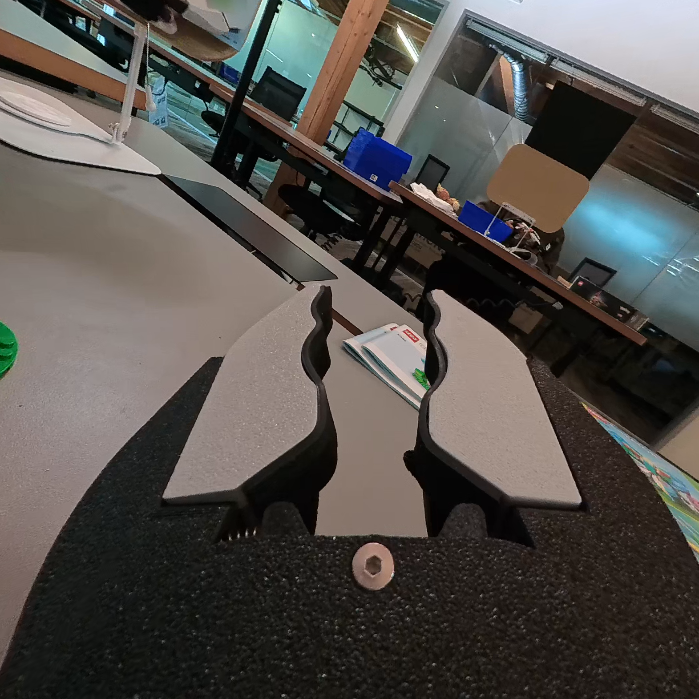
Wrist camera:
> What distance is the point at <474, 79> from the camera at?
10.4 feet
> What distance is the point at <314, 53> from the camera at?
12.8 feet
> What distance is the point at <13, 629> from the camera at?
0.4 feet
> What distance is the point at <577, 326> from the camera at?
4.5 feet
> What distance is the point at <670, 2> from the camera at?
7.6 feet
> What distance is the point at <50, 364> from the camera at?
0.6 feet
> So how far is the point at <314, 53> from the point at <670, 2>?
11.1 feet
